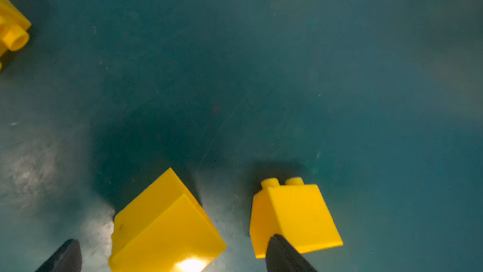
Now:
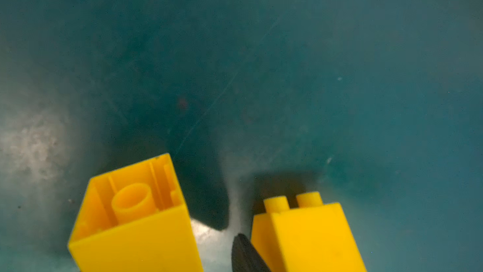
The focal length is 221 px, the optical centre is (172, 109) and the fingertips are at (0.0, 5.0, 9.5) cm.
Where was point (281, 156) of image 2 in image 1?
[282, 151]
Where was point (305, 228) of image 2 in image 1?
[292, 199]
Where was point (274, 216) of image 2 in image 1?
[270, 189]
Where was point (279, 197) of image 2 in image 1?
[272, 178]
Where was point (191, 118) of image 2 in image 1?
[220, 119]
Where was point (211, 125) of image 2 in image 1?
[234, 125]
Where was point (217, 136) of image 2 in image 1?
[238, 132]
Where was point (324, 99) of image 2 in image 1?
[310, 109]
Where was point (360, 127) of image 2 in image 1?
[337, 131]
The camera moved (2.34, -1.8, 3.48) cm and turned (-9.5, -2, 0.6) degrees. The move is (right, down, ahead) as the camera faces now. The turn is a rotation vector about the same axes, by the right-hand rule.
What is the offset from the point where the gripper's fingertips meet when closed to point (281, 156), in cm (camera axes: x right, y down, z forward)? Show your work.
Same point in image 1: (282, 151)
Lens distortion: small
Without the rotation = (282, 151) rotated by (9.5, 2, -0.6) degrees = (290, 113)
Parallax in y = 113 - 156 = -43 px
Pixels from centre = 113 - 109 = 4 px
Depth = (focal length * move down - pixels from centre * move ahead) / parallax = (221 * (-1.8) - 4 * 3.48) / (-43) = (-397.8 - 13.92) / (-43) = -411.72 / (-43) = 9.6 cm
Right of the camera = (x - centre x) * depth / focal length = (281 - 172) * 9.6 / 221 = 4.7 cm
Down from the camera = (y - centre y) * depth / focal length = (156 - 109) * 9.6 / 221 = 2.0 cm
From the fingertips = (right, down, depth) - fingertips = (4.7, 2.0, 9.6) - (0.0, 5.0, 9.5) = (4.7, -3.0, 0.1) cm
Is that point where the fingertips would close? no
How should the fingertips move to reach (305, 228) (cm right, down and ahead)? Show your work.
Same point in image 1: (292, 199)
Lens distortion: small
Without the rotation = (292, 199) rotated by (9.5, 2, -0.6) degrees = (296, 159)
Parallax in y = 159 - 228 = -69 px
Pixels from centre = 159 - 109 = 50 px
Depth = (focal length * move down - pixels from centre * move ahead) / parallax = (221 * (-1.8) - 50 * 3.48) / (-69) = (-397.8 - 174) / (-69) = -571.8 / (-69) = 8.3 cm
Right of the camera ≈ 5.0 cm
Down from the camera ≈ 4.2 cm
From the fingertips = (right, down, depth) - fingertips = (5.0, 4.2, 8.3) - (0.0, 5.0, 9.5) = (5.0, -0.8, -1.2) cm
Is that point where the fingertips would close? no
